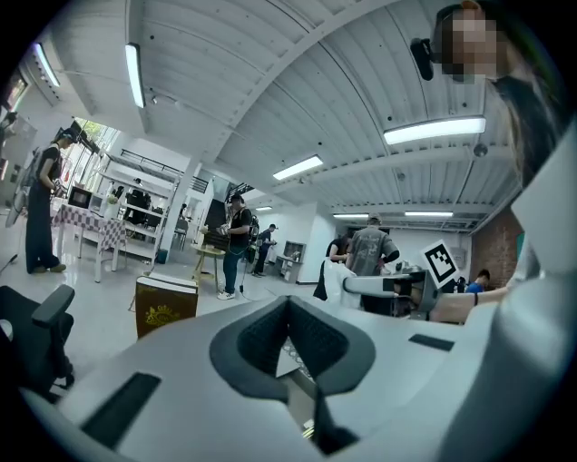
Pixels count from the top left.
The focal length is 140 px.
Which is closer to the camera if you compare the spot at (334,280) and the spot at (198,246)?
the spot at (334,280)
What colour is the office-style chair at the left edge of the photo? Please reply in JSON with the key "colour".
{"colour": "black"}
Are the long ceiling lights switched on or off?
The ceiling lights are switched on.
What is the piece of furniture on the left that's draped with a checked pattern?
A table with a checked tablecloth
